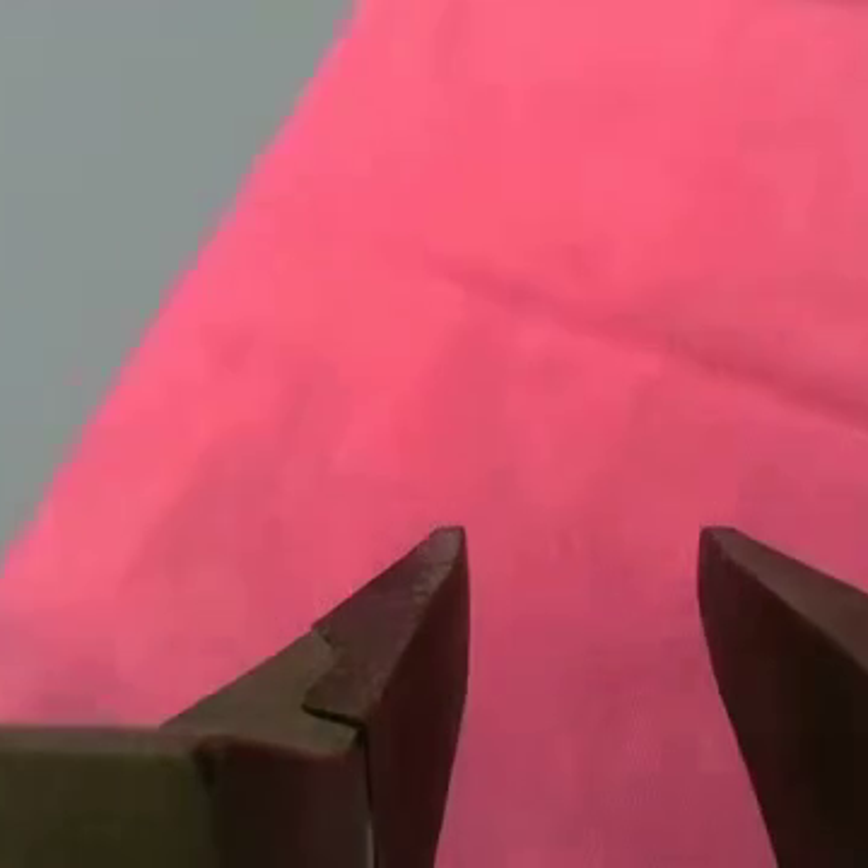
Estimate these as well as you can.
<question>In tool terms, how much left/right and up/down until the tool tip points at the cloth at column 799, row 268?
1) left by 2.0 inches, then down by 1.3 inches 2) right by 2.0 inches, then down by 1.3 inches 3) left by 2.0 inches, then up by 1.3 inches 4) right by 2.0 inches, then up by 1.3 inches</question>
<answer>4</answer>
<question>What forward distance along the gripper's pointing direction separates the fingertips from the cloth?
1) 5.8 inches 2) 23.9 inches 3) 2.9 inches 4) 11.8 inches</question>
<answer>3</answer>
